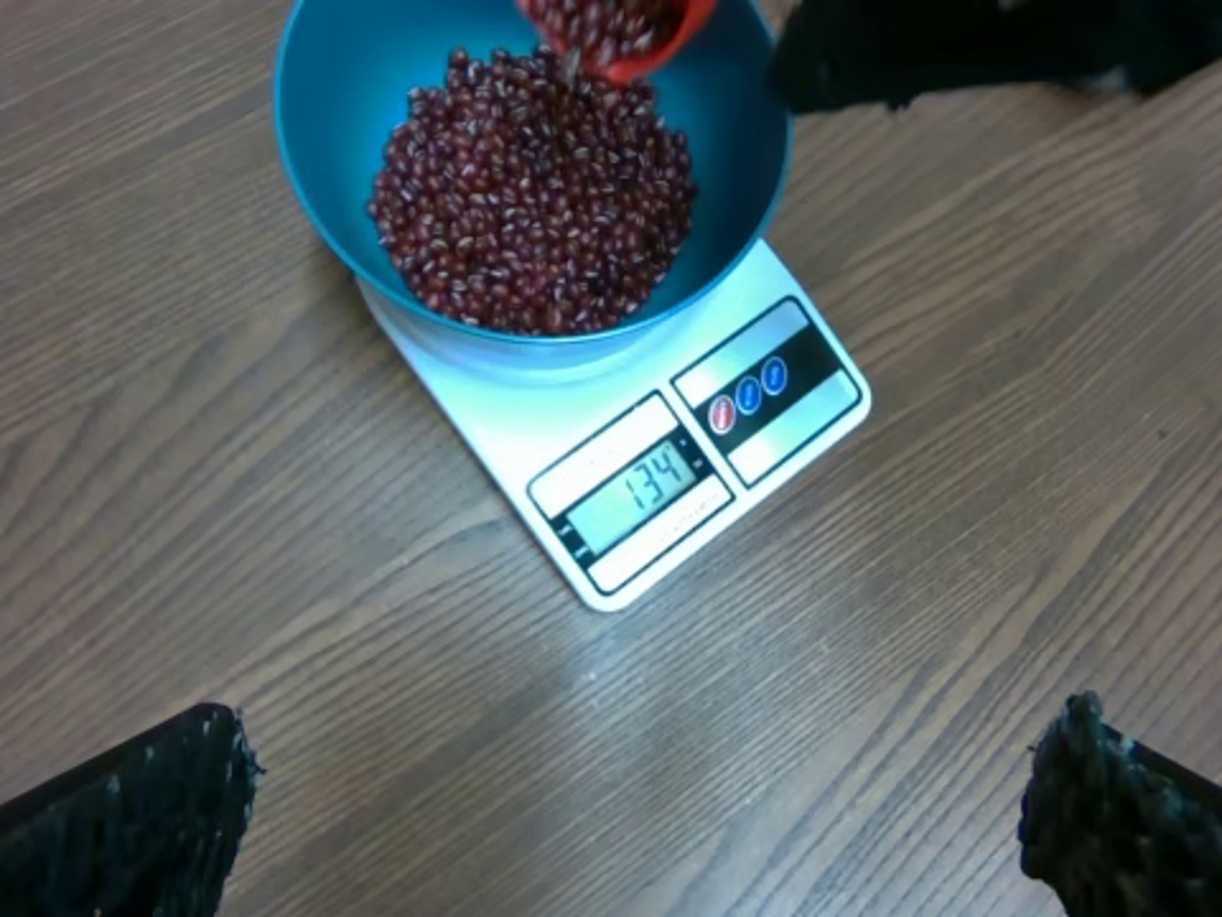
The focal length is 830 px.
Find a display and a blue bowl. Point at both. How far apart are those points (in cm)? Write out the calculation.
Display: pixel (627, 500), depth ≈ 33.0 cm
Blue bowl: pixel (365, 49), depth ≈ 29.2 cm
Offset in the image plane ≈ 18.6 cm
Depth offset = 33.0 − 29.2 = 3.8 cm
Total distance = √(offset in the image plane² + depth offset²) = √(18.6² + 3.8²) = 19.0 cm
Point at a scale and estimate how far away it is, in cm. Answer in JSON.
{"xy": [642, 441], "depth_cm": 33.4}
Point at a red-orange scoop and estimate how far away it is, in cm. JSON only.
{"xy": [627, 67], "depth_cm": 23.5}
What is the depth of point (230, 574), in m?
0.321
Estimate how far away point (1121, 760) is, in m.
0.080
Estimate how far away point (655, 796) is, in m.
0.326
